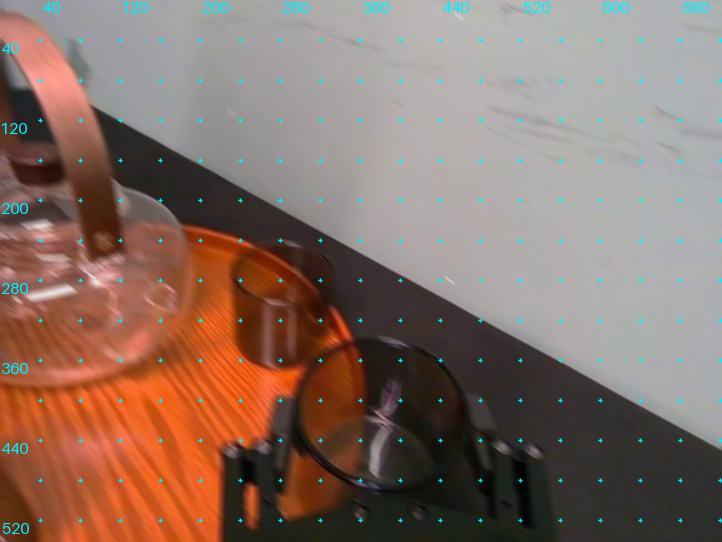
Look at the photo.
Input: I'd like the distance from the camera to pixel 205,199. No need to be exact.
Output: 487 mm
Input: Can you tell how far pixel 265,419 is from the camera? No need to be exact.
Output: 266 mm
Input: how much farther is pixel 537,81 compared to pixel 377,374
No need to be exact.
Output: 96 mm
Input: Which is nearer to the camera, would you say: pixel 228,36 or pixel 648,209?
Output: pixel 648,209
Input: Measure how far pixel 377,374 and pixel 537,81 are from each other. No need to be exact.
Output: 228 mm
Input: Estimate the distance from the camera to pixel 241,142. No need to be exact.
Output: 500 mm
